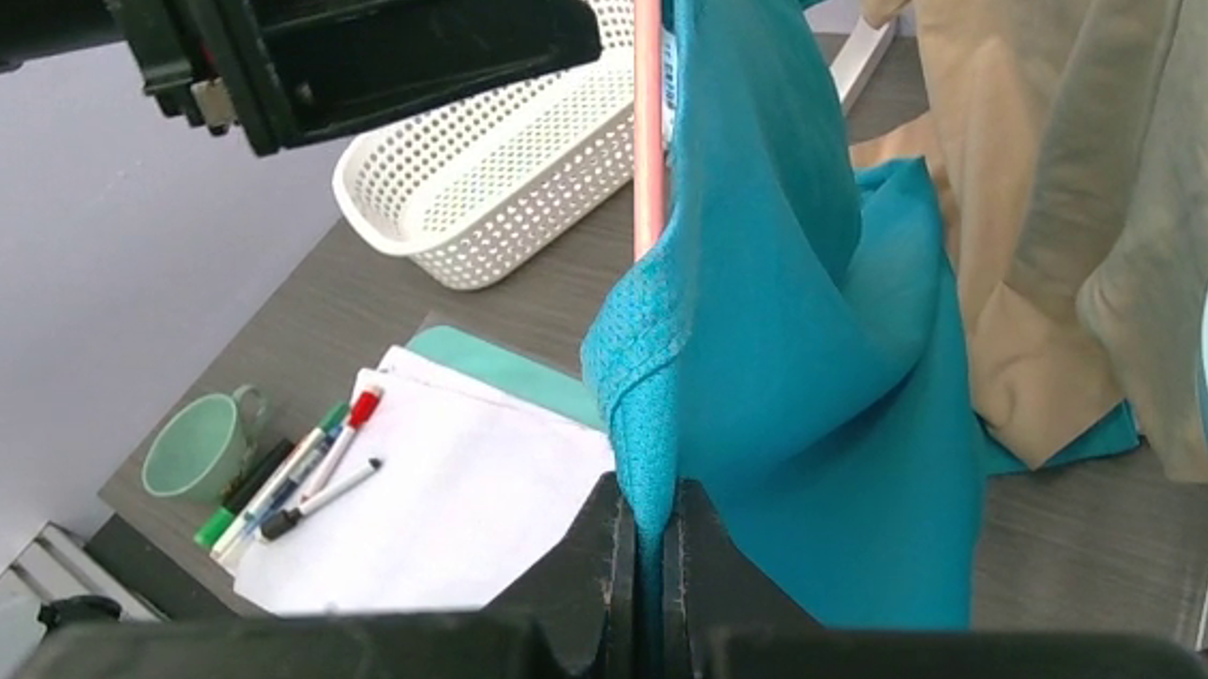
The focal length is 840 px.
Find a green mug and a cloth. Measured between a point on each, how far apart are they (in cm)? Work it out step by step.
Green mug: pixel (200, 455), depth ≈ 69.8 cm
Cloth: pixel (776, 358), depth ≈ 16.5 cm
Offset in the image plane ≈ 42.0 cm
Depth offset = 69.8 - 16.5 = 53.3 cm
Distance = sqrt(offset in the image plane^2 + depth offset^2) = sqrt(42.0^2 + 53.3^2) = 67.9 cm
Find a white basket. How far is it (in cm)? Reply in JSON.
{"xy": [461, 187], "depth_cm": 85.0}
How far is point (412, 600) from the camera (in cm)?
58.0
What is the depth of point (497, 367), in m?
0.68
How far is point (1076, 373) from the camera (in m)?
0.45
